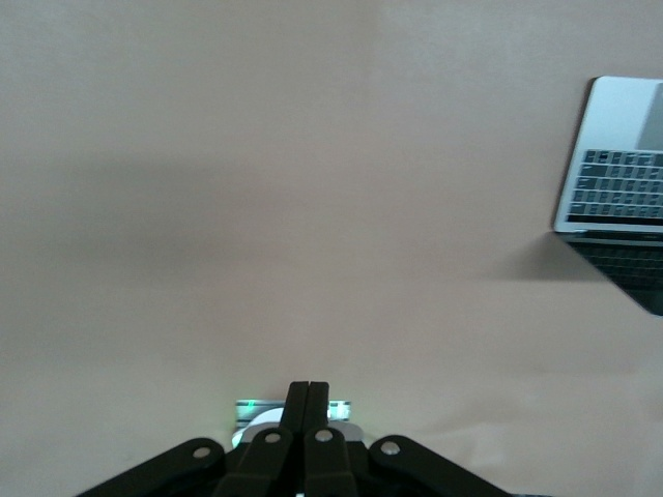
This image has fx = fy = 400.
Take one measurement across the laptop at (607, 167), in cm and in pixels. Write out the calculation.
True span ~ 25.5 cm
Endpoints: (607, 77), (607, 276)
Span in pixels = 276 - 77 = 199 px
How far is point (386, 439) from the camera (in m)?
0.111
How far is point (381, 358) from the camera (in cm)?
66.6
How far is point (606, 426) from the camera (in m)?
0.748
